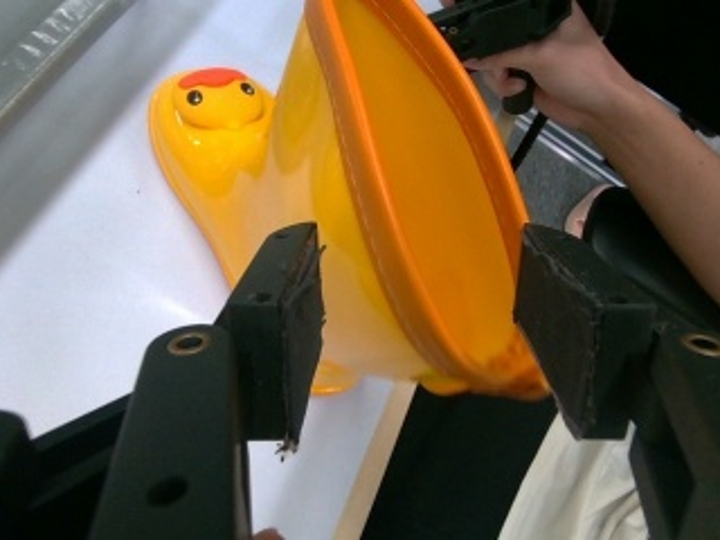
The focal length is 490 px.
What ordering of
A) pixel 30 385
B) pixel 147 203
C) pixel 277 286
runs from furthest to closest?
1. pixel 147 203
2. pixel 30 385
3. pixel 277 286

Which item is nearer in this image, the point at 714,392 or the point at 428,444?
the point at 714,392

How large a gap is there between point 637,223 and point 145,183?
0.386m

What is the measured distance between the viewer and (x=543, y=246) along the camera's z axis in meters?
0.097

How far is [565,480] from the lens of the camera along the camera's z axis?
373 mm

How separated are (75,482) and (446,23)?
11.90 inches

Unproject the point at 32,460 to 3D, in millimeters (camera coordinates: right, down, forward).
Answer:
(-41, 24, 63)

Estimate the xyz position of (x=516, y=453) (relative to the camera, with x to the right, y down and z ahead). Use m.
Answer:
(0.122, 0.142, 0.371)

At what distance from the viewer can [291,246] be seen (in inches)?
3.92

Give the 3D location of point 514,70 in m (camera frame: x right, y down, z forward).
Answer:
(0.110, -0.142, 0.339)

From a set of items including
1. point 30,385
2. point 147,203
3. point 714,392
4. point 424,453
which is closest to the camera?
point 714,392

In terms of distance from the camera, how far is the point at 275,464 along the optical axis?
0.903 ft

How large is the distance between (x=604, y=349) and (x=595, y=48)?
0.317 meters

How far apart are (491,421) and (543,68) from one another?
0.261 meters

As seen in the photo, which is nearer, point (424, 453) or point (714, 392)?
point (714, 392)

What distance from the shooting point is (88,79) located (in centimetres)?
30.3

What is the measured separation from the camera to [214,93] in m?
0.267

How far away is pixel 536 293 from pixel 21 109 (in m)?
0.310

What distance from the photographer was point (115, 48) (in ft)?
1.030

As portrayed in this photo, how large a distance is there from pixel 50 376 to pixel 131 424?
0.768 feet

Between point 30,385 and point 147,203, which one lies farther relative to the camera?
point 147,203

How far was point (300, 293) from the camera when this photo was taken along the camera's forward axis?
87 mm

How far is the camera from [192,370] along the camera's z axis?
0.070 m
